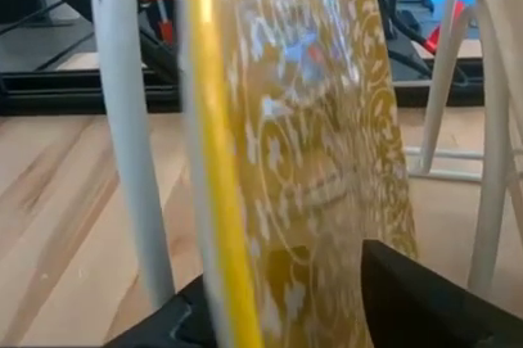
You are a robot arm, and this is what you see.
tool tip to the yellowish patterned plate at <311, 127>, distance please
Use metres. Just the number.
0.034
